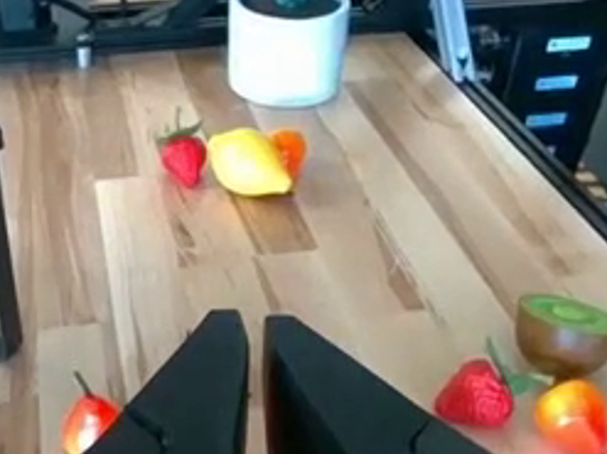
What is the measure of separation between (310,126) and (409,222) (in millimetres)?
137

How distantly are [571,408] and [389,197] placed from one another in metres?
0.215

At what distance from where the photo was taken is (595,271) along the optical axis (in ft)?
1.706

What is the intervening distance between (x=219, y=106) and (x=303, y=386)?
0.589 metres

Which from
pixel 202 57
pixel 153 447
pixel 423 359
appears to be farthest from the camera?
pixel 202 57

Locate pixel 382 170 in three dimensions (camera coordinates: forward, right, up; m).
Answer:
(0.595, 0.054, 0.041)

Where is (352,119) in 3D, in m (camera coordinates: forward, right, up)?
(0.655, 0.037, 0.087)

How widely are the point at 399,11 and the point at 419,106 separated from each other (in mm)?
165

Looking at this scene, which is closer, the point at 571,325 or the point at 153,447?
the point at 153,447

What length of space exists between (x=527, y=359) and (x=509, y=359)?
0.67 inches

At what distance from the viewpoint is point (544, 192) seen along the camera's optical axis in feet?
1.924

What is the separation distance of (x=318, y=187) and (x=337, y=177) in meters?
0.019

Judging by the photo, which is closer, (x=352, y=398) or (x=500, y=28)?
(x=352, y=398)

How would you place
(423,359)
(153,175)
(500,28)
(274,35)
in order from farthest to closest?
(500,28)
(274,35)
(153,175)
(423,359)

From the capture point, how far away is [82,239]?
0.499m

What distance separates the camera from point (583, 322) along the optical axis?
0.422 meters

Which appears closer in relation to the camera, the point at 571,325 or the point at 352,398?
the point at 352,398

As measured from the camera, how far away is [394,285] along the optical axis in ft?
1.611

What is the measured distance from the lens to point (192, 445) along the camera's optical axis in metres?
0.068

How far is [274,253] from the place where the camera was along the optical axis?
505mm

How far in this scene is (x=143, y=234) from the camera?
0.510 meters

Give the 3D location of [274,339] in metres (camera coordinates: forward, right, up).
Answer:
(0.098, -0.004, -0.014)

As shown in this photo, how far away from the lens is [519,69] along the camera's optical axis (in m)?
0.874
